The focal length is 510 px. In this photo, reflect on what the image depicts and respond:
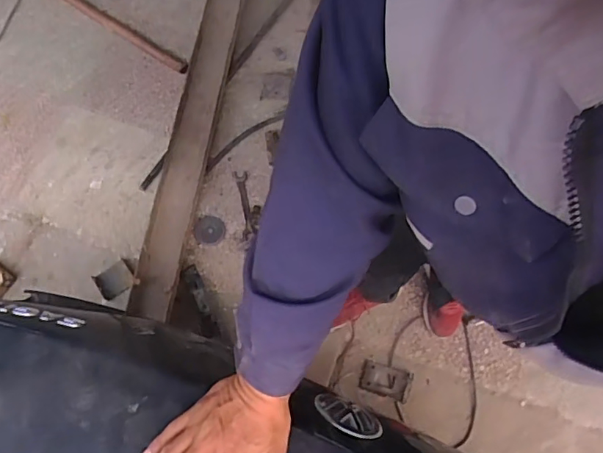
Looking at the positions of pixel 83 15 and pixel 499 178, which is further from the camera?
pixel 83 15

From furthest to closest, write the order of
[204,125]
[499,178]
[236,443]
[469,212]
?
[204,125] → [236,443] → [469,212] → [499,178]

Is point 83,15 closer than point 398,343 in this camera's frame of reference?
No

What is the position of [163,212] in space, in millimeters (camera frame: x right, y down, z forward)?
(-403, -42, 1495)

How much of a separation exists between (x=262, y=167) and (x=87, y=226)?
55.1 cm

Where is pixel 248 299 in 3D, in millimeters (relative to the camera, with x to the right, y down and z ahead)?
(-52, 71, 499)

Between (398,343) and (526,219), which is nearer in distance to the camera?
(526,219)

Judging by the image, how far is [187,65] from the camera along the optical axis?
1.660 metres

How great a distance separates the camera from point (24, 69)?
5.488 feet

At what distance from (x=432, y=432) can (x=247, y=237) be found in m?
0.763

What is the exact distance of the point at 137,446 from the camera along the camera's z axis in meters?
0.584

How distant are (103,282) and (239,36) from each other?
35.11 inches

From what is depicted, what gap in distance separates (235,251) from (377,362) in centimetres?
52.6

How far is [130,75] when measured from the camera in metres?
1.673

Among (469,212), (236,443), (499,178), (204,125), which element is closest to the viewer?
(499,178)

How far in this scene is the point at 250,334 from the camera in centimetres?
51.3

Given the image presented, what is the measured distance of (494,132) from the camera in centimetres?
28.8

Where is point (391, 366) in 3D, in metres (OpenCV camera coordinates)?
(0.256, 0.400, 1.463)

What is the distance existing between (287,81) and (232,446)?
132.6cm

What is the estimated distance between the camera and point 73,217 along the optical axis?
1.514 metres

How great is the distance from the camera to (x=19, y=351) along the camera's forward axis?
625 mm

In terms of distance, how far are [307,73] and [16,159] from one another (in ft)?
4.944

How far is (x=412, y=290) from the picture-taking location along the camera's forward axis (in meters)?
1.506
